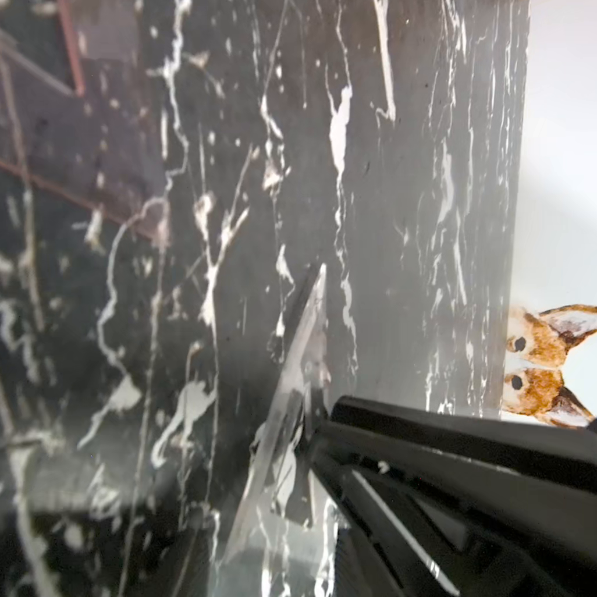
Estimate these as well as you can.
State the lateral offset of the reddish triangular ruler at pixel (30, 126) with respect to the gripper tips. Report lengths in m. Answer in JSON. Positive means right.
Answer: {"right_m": -0.038}
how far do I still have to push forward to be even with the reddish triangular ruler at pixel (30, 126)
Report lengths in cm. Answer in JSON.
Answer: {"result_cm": 0.6}
